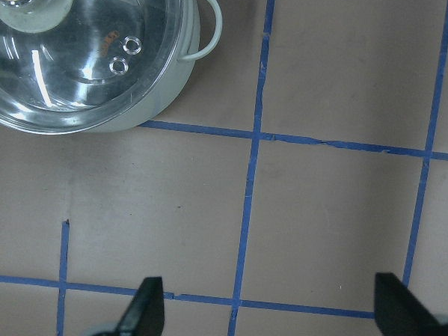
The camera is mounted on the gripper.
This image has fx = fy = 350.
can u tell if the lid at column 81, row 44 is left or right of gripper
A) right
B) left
B) left
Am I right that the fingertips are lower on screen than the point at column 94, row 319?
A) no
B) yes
A) no
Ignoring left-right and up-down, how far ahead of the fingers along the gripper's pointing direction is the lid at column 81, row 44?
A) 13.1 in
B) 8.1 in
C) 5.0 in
B) 8.1 in
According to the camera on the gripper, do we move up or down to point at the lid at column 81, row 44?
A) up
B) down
A) up
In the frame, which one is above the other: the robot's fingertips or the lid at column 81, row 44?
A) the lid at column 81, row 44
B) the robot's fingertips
A) the lid at column 81, row 44
